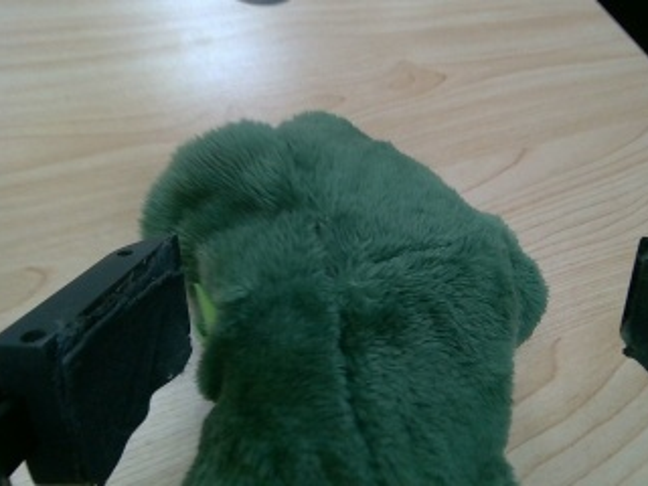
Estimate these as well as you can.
Locate the plush and estimate the distance from the camera (cm).
Answer: 355,312, 10.3 centimetres
Please tell me the depth of the spot at 460,173 as seen from the camera. Reply in plain English.
Answer: 22.2 centimetres from the camera.
